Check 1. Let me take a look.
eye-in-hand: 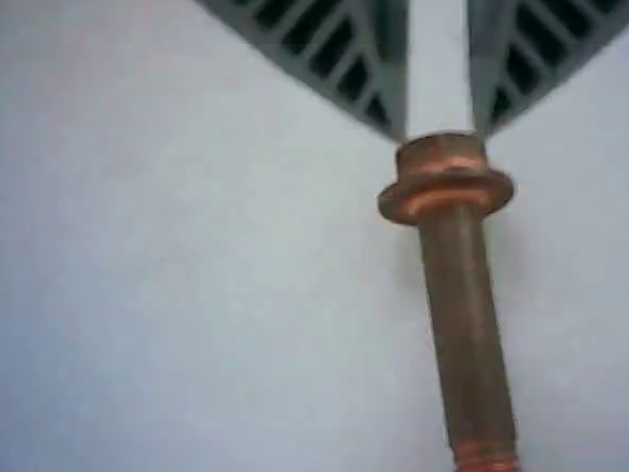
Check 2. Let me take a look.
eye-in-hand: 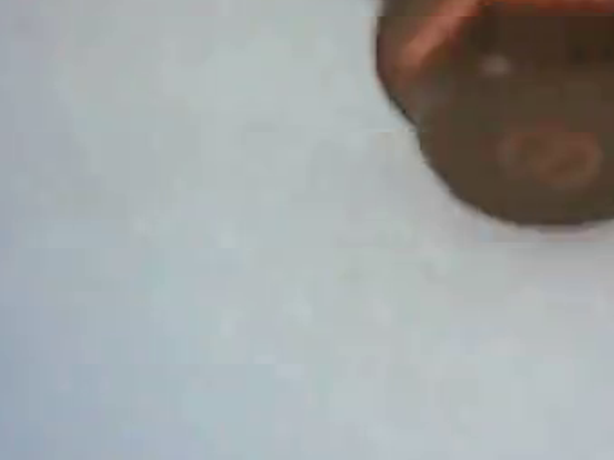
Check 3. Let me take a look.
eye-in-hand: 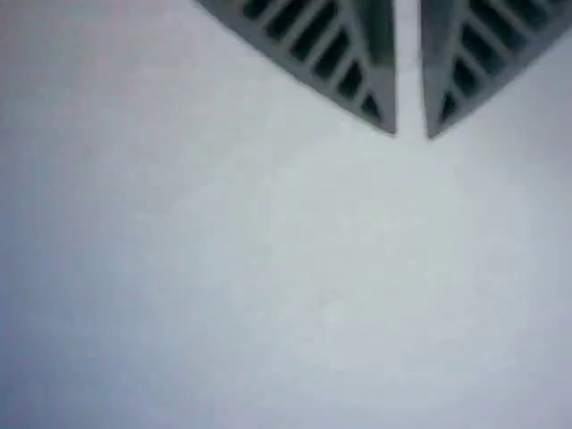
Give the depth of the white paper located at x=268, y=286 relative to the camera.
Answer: About 16.9 cm
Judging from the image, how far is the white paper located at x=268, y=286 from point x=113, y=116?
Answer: About 10.4 cm
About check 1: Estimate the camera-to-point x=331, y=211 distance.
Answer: About 17.4 cm
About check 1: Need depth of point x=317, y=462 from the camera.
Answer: About 22.4 cm
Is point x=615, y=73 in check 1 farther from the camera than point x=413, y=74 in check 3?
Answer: No
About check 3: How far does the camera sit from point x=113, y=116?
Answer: About 18.6 cm
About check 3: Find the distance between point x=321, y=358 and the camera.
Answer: About 16.1 cm
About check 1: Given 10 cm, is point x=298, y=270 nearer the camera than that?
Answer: No
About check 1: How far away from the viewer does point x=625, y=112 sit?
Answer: About 16.6 cm
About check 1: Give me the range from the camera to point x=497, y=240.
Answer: About 18.3 cm
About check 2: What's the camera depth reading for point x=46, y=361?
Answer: About 13.1 cm
